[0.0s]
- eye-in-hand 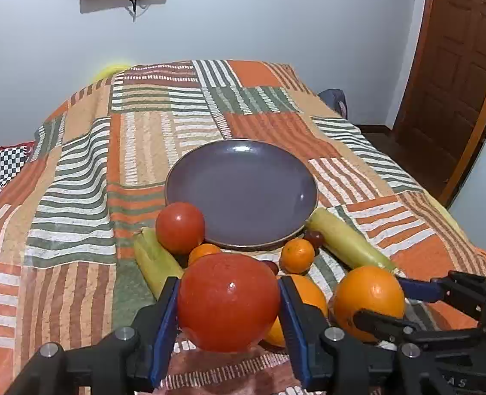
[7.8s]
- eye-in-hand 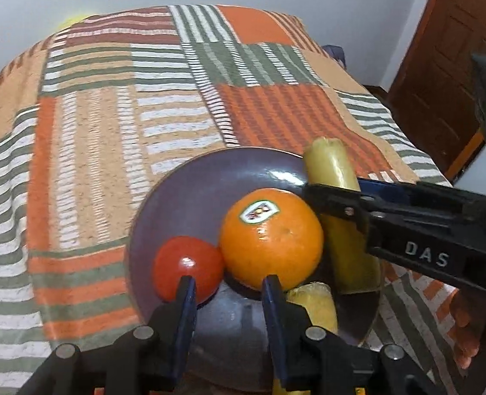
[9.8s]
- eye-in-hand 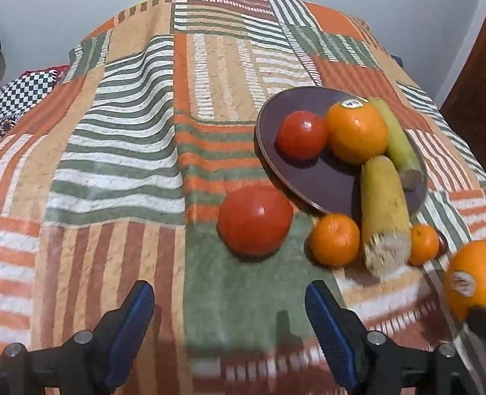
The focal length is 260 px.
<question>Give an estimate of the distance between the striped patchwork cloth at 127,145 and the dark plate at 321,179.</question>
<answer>19 centimeters.</answer>
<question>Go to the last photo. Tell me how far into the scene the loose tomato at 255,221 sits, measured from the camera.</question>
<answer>16 centimeters.</answer>
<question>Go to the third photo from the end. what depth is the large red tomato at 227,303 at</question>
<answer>9 centimeters.</answer>
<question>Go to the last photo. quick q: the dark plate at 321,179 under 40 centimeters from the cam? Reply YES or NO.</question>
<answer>YES.</answer>
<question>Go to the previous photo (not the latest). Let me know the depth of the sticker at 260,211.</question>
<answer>15 centimeters.</answer>
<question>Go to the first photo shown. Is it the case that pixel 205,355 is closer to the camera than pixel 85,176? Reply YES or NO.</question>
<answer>YES.</answer>
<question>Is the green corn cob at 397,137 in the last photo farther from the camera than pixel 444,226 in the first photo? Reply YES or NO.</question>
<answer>NO.</answer>
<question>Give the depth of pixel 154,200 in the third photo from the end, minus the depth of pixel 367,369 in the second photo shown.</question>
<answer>27 centimeters.</answer>
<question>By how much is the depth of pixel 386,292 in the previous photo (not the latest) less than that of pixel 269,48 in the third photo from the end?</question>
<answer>116 centimeters.</answer>
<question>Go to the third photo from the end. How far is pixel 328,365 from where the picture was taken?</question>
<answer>6 centimeters.</answer>
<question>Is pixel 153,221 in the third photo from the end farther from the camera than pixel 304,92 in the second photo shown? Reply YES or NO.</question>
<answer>NO.</answer>
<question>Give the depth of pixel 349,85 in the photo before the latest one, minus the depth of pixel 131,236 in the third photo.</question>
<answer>26 centimeters.</answer>
